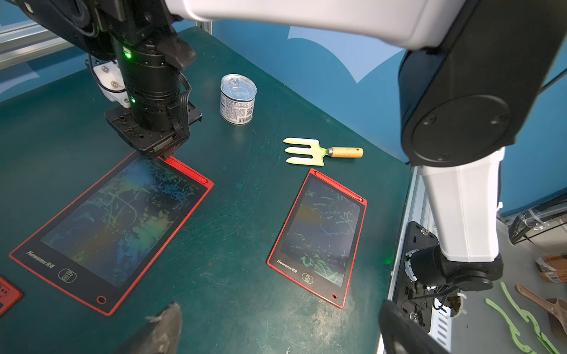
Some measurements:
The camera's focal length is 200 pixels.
Fingertips to the writing tablet, what's the distance?
=> 30.3 cm
How much does the wrist need to advance for the fingertips to be even with the can?
=> 35.8 cm
Are the gripper fingertips closer than 20 cm to the garden fork? Reply YES or NO.
=> NO
How big is the sideways gap from the hand to the can, and which way?
=> 8.1 cm to the left
